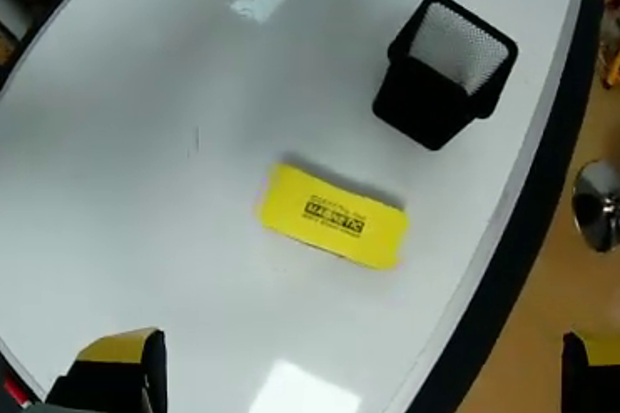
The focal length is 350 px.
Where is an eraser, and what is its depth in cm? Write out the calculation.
Location: (335, 214)
Endpoints: (264, 191), (401, 244)
Size in the image = √((401 - 264)² + (244 - 191)²) = 147 px
Real size ≈ 11.1 cm
Distance = focal length · real size / size in the image = 350 · 11.1 / 147 = 26.4 cm
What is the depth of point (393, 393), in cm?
26.8
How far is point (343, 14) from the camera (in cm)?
32.6
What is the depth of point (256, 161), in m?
0.288
